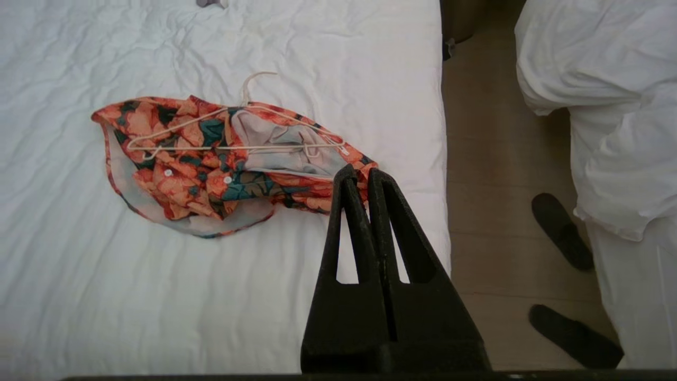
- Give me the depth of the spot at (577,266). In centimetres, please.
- The spot at (577,266) sits about 116.4cm away.
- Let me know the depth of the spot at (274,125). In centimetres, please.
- Looks like 60.4cm.
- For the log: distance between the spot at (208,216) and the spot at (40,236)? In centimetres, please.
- I'd say 28.8cm.
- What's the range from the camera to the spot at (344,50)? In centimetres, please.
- The spot at (344,50) sits about 75.9cm away.
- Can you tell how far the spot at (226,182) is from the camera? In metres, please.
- I'd say 0.539m.
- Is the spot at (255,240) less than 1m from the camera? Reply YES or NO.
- YES
